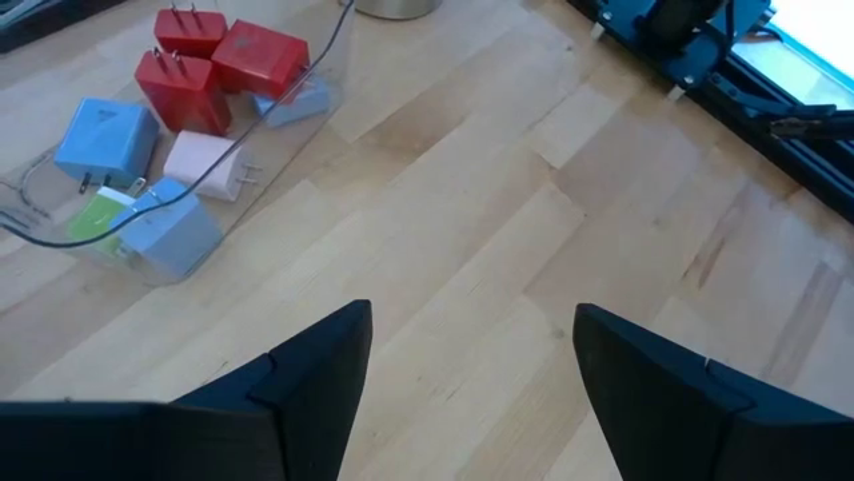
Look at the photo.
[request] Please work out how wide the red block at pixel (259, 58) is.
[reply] About 5.9 cm.
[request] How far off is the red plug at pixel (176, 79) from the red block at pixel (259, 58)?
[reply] Estimated: 5.8 cm.
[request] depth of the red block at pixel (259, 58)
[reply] The camera is 31.4 cm from the red block at pixel (259, 58).
